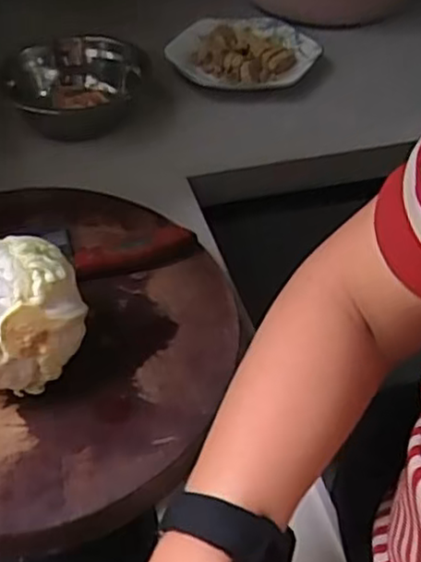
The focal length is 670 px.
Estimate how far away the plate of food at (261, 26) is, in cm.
92.1
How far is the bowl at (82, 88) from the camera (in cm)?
85.5
